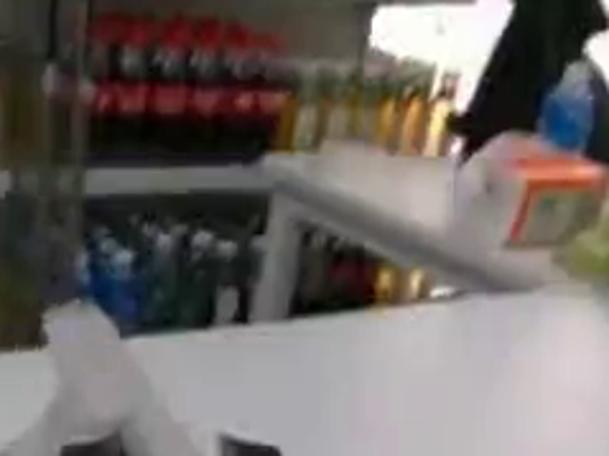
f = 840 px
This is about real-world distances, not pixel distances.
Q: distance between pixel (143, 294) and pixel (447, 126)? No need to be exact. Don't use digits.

two feet

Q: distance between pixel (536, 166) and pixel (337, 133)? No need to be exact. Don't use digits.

two feet

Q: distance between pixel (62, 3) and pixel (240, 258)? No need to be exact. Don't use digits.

two feet

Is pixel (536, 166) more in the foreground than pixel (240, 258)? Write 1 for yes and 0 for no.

1

